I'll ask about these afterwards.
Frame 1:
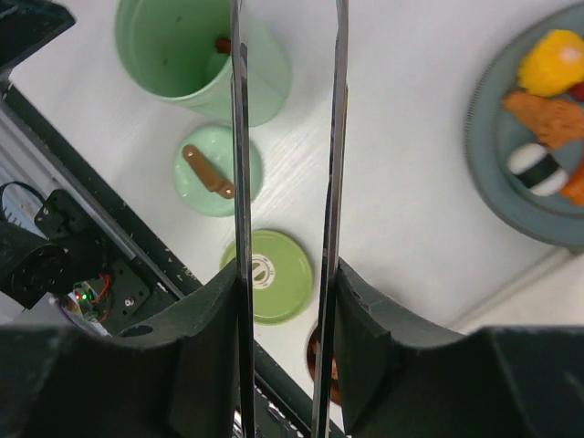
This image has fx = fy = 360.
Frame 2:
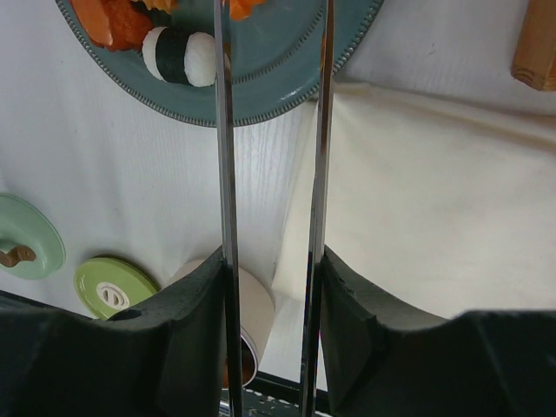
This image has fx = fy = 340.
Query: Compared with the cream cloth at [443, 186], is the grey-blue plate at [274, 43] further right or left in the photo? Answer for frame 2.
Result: left
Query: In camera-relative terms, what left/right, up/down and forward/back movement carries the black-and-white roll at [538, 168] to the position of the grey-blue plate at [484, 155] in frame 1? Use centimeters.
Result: 3.5 left, 1.6 up, 2.7 forward
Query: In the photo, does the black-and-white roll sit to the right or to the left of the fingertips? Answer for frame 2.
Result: left
